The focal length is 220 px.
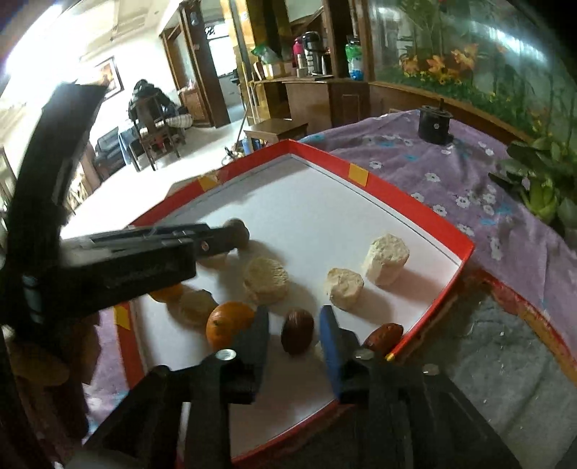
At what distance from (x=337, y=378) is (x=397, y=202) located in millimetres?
170

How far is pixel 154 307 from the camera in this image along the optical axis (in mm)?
166

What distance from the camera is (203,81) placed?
239.5 cm

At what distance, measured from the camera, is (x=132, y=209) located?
1.85 metres

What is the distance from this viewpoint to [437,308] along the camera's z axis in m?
0.12

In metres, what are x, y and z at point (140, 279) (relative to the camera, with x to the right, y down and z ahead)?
(-0.055, 0.008, 0.067)

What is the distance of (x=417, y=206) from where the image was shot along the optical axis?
16.8 cm

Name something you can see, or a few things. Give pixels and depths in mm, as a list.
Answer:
- dark brown date-like fruit [296, 331]: 125 mm
- reddish fruit [384, 336]: 118 mm
- whole orange [229, 321]: 115 mm

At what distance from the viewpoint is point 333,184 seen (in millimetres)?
236

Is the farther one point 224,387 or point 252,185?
point 252,185

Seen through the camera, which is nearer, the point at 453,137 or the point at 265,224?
the point at 265,224

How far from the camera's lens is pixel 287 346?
0.413 feet

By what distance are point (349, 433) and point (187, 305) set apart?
13.4 cm

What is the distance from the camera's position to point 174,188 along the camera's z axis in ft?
2.89

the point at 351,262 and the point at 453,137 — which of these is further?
the point at 453,137

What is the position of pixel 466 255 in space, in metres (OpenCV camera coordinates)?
(0.139, -0.001, 0.136)

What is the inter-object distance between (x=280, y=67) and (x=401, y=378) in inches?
78.47

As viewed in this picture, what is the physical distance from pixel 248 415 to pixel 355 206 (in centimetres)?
19.8
